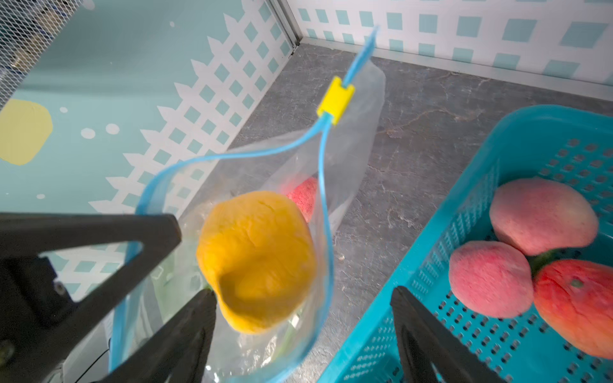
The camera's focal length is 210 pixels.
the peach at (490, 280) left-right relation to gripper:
right
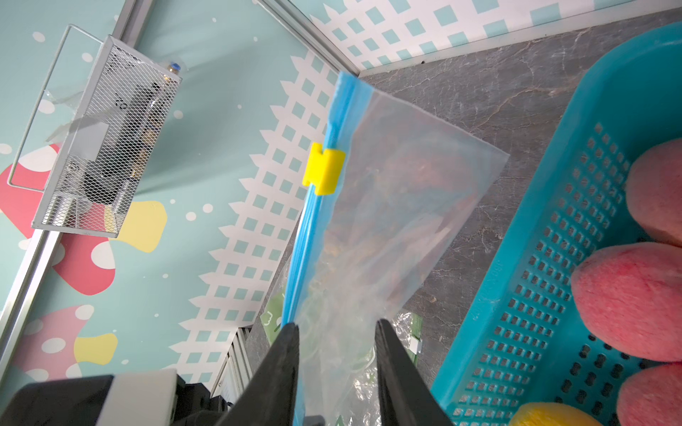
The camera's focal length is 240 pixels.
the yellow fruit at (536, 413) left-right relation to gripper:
right
